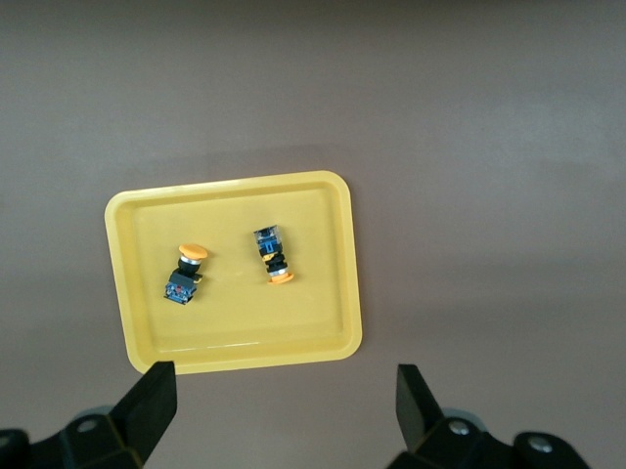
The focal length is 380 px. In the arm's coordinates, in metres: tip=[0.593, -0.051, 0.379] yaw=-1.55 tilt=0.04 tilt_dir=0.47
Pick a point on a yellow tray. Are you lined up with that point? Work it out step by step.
Yellow tray: at (242, 321)
Where the gripper would land: (309, 255)
Gap right in the image: about -0.101 m
Gap up in the image: about -0.098 m
Image right, in the arm's axes = (cos(yaw), sin(yaw)) = (cos(-1.55), sin(-1.55)) = (0.021, -1.000)
Image up, in the arm's axes = (-sin(yaw), cos(yaw)) = (1.000, 0.021)
Move = gap right * image right + gap up * image up = -0.101 * (0.021, -1.000) + (-0.098) * (1.000, 0.021) = (-0.100, 0.099) m
Goal = tip + move = (0.593, -0.051) + (-0.100, 0.099) = (0.493, 0.048) m
Length of the move = sqrt((-0.100)^2 + 0.099^2) = 0.141 m
Lined up (within 0.02 m)? 0.141 >= 0.02, so no
